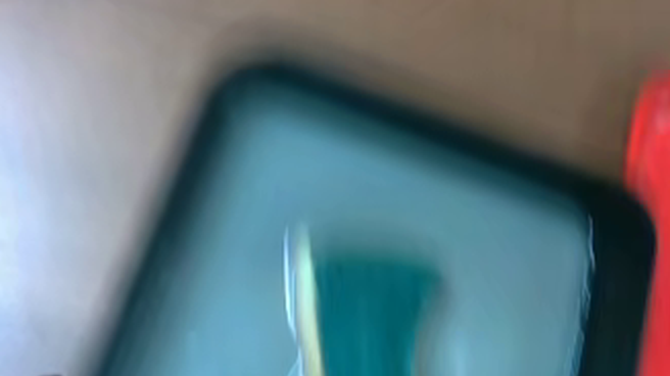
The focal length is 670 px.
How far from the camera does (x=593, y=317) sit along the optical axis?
0.28 m

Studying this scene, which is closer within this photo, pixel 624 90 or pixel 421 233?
pixel 421 233

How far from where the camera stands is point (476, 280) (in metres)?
0.28

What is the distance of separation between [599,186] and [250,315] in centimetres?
14.9

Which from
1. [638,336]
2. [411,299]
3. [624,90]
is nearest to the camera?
[638,336]

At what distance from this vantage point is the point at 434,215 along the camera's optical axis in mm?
286

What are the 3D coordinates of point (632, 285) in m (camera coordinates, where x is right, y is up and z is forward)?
(0.121, -0.040, 0.259)

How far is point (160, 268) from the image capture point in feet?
0.86

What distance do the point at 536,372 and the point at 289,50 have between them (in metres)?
0.18

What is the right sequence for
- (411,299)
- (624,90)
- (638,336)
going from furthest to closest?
1. (624,90)
2. (411,299)
3. (638,336)

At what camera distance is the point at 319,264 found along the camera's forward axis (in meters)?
0.27

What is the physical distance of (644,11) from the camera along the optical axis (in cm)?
34.2

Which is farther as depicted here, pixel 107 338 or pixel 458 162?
pixel 458 162

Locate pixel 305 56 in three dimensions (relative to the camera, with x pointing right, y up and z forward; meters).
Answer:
(-0.013, 0.060, 0.302)

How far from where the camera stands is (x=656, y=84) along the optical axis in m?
0.33

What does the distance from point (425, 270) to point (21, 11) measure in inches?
7.84

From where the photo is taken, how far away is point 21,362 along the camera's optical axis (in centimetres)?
24.9

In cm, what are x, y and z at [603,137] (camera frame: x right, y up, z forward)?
(13.3, 2.5, 31.5)

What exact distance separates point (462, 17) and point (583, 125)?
80mm

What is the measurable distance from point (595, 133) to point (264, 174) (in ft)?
0.53

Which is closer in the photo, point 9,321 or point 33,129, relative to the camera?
point 9,321

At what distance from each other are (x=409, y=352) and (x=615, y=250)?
99 millimetres

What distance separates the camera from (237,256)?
268 millimetres
